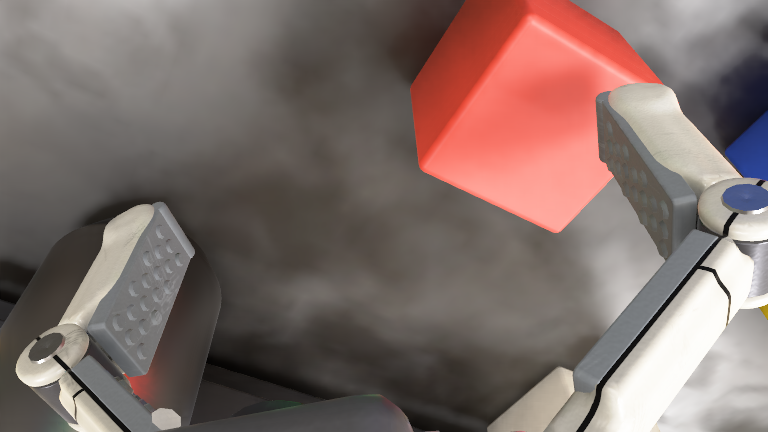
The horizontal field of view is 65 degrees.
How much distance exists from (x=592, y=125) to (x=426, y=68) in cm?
5.2

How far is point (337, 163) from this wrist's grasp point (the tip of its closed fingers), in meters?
0.067

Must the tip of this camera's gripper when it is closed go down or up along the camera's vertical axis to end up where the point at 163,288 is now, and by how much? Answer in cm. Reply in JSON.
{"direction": "down", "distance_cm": 2.4}

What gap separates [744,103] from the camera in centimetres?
18.3

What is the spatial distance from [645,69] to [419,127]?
0.183 ft

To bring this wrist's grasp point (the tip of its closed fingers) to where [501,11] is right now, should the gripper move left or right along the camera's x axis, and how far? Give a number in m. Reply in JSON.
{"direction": "right", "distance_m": 0.028}

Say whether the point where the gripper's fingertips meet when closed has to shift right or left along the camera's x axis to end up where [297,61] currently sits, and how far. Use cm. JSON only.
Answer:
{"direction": "left", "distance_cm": 2.3}

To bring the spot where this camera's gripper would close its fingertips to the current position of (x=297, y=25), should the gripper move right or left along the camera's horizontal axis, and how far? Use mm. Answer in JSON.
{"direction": "left", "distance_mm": 23}

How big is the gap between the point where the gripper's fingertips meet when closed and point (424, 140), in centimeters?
2.3

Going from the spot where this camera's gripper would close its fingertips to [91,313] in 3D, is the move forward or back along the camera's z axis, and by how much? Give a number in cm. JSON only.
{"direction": "back", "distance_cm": 2.2}

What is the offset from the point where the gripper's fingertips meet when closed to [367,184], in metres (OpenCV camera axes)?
(-0.004, -0.002, 0.070)

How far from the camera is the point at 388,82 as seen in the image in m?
0.177

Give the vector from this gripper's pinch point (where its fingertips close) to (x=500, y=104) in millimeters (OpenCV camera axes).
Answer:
(27, -16, 4)

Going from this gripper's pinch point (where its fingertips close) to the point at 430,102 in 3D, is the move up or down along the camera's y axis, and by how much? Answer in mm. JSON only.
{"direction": "up", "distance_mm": 21}

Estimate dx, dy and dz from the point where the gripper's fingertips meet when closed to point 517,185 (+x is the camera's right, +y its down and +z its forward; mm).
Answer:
(34, 1, 18)

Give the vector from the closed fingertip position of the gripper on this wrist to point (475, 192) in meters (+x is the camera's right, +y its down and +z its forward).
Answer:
(0.024, 0.003, 0.019)

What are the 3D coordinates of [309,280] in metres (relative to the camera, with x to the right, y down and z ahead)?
(-0.028, 0.024, 0.227)

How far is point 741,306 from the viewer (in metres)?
0.089

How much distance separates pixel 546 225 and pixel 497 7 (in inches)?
2.19

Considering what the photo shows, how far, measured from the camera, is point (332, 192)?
20.2 centimetres
